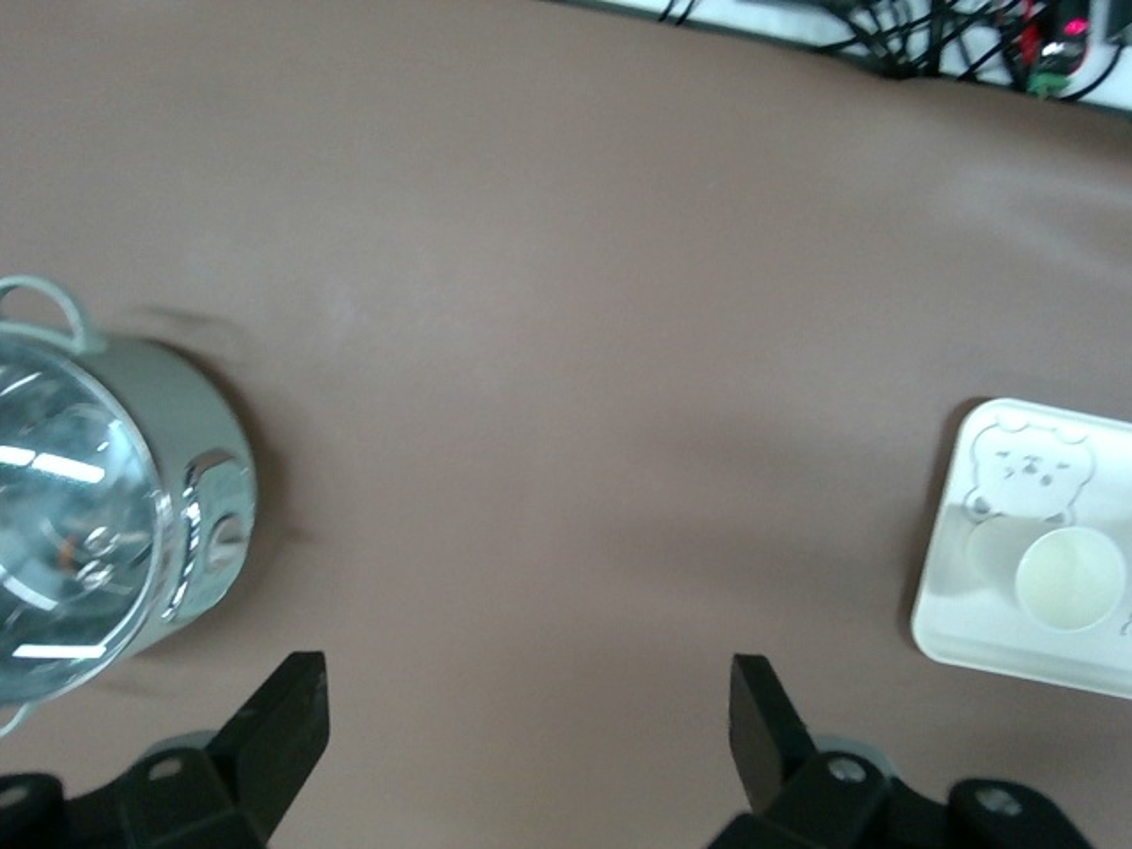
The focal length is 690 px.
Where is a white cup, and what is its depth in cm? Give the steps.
Position in the image: (1070, 579)
Edges: (1070, 527), (1070, 630)
Apparent size = 630 - 527 = 103 px
Physical size ~ 7.4 cm
Depth = focal length * physical size / apparent size = 690 * 7.4 / 103 = 49.6 cm
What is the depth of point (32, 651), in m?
0.475
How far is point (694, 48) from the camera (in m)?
0.534
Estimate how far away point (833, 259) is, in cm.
54.6
